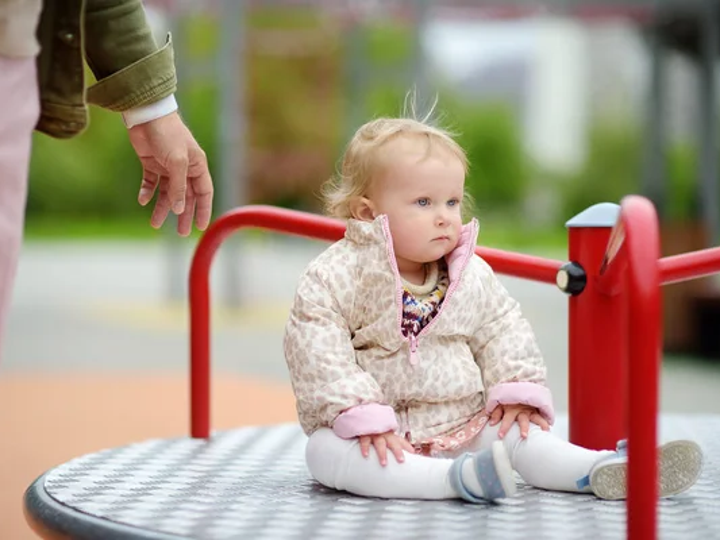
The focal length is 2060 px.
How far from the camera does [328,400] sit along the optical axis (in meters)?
2.85

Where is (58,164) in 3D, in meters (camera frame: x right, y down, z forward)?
(-6.66, -2.34, 45.56)

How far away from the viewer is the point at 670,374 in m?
9.97

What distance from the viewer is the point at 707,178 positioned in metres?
14.3

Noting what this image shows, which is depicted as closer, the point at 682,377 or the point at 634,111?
the point at 682,377

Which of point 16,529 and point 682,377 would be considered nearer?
point 16,529

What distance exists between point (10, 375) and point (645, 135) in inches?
305

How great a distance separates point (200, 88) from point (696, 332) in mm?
25854

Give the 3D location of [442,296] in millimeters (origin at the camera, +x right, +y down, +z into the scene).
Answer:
(122, 39, 3050)

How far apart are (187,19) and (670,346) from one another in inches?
236

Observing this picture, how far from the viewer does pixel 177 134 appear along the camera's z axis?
8.72 feet

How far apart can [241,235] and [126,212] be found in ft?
96.0

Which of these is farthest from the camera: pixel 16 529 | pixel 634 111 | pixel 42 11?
pixel 634 111

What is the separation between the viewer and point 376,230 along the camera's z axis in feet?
9.89

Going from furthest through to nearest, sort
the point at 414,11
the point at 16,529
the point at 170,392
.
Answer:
the point at 414,11 → the point at 170,392 → the point at 16,529

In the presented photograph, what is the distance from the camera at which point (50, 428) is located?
7.29 metres

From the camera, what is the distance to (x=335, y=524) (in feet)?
8.63

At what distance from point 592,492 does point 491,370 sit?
25 cm

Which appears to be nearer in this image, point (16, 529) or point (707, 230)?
point (16, 529)

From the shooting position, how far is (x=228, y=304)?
14.5 meters

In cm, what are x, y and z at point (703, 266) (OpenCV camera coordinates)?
(48, 0, 287)

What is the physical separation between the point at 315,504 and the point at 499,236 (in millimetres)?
38117

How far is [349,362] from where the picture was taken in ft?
9.52
